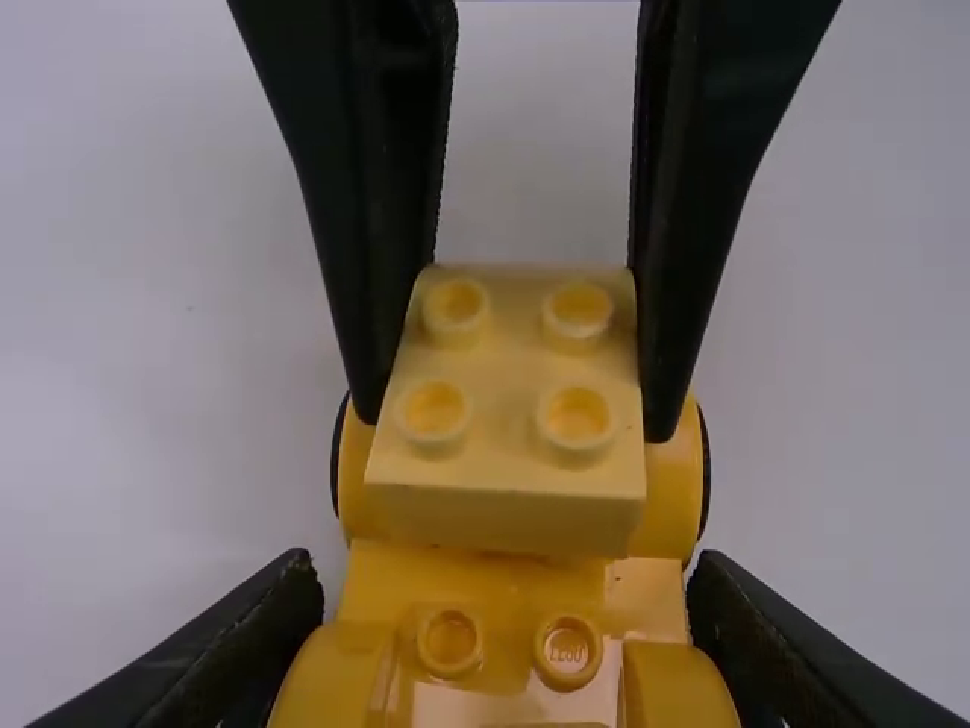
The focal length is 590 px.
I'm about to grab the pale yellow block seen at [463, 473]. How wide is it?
3.3 centimetres.
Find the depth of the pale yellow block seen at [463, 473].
7.2 centimetres.
